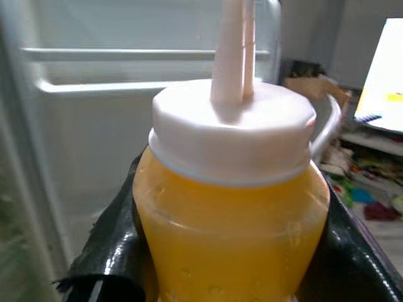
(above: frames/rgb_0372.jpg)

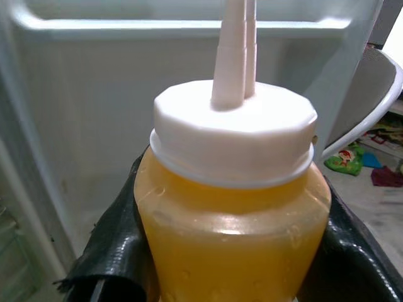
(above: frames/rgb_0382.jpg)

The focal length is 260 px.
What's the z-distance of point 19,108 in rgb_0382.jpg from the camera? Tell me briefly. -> Roughly 19.3 centimeters from the viewpoint.
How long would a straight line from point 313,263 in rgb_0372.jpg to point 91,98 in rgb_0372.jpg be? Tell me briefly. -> Just about 35.0 centimeters.
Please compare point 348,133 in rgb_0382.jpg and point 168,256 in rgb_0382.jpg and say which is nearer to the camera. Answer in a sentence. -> It looks like point 168,256 in rgb_0382.jpg is nearer.
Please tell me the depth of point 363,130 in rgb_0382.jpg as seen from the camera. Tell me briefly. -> 45.5 centimeters or so.
